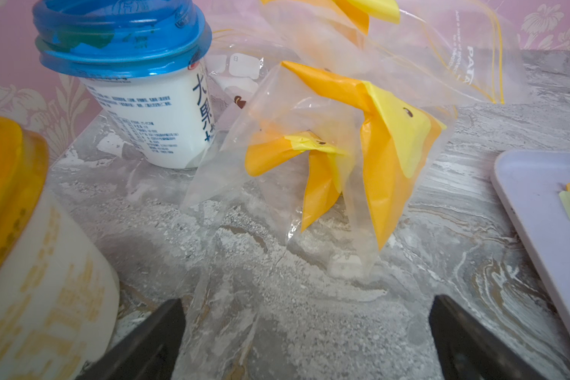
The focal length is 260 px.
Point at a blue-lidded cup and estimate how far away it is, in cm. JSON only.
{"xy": [125, 33], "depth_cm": 13.9}
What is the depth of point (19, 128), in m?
0.10
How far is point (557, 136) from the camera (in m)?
0.25
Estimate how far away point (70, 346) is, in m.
0.11
